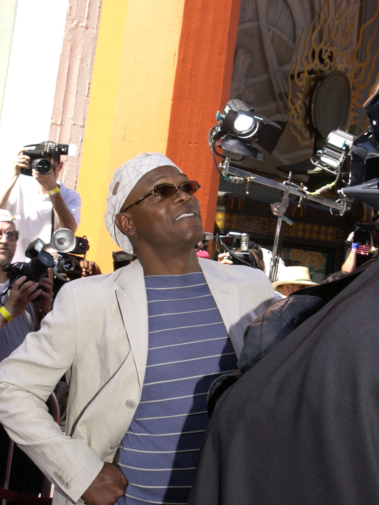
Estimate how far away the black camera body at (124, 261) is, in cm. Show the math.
Opposite edges: (112, 257), (136, 257)
Real size ≈ 16.0 cm
Size in pixels = 136 - 112 = 24 px
Focal length ≈ 640 px
Distance from the camera = focal length × real size / size in pixels = 640 × 16.0 / 24 = 426.7 cm
